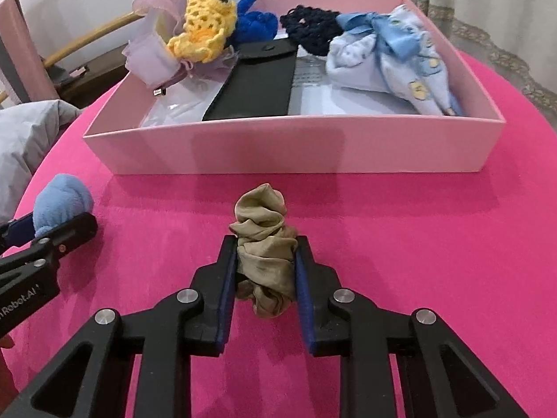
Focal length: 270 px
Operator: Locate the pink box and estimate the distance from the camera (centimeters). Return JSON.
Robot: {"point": [293, 150], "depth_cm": 15.5}
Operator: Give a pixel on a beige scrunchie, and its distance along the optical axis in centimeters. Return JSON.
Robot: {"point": [263, 245], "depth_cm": 10.4}
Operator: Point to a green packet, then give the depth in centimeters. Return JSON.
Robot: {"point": null, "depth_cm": null}
